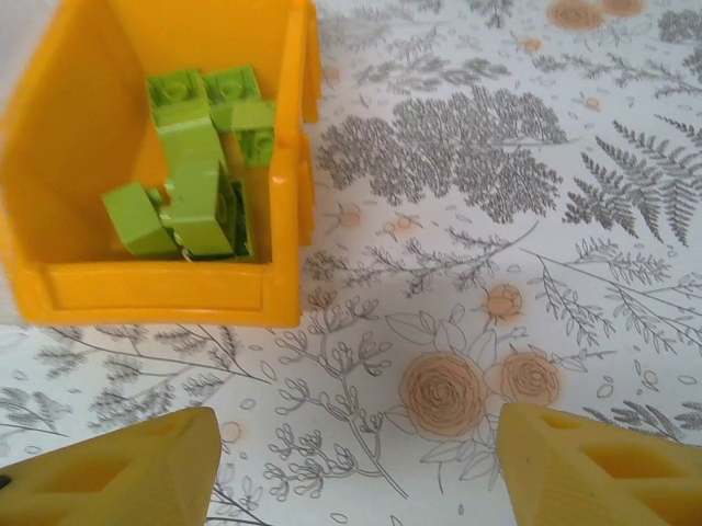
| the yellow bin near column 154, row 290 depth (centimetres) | 17.5 |
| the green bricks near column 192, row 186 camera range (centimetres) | 18.1 |
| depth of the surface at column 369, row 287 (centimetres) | 22.1 |
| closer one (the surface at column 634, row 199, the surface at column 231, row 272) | surface at column 231, row 272 |
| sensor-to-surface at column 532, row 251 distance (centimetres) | 22.9 |
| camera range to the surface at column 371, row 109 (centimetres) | 27.9 |
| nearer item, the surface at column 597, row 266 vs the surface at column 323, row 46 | surface at column 597, row 266 |
